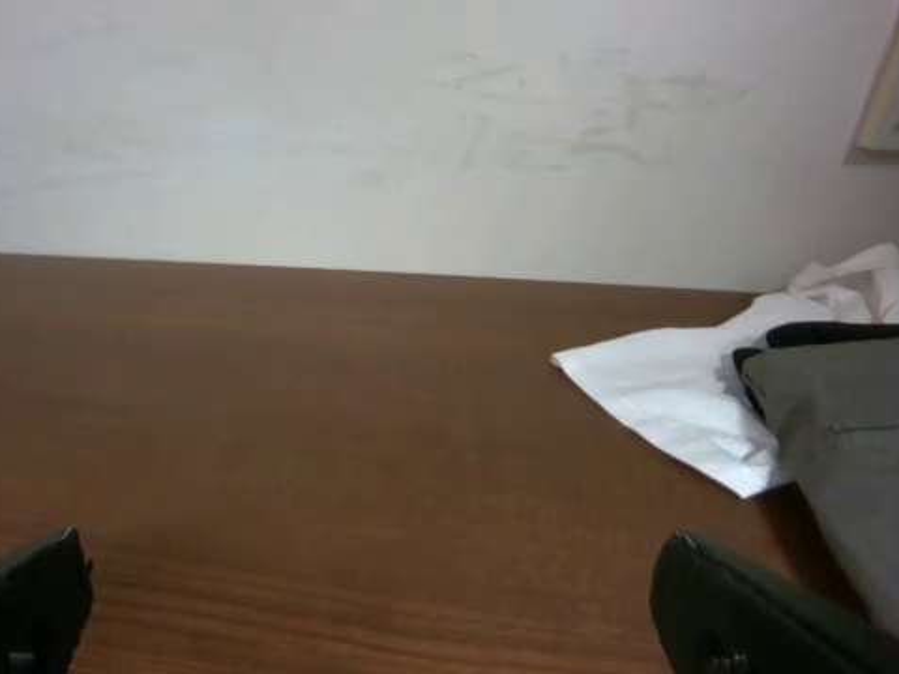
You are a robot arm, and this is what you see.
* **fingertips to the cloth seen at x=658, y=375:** 422 millimeters.
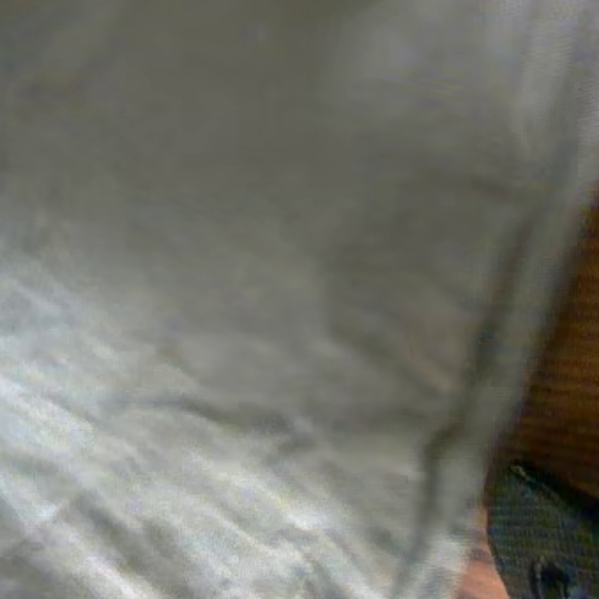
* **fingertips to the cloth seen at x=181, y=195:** 64 millimeters.
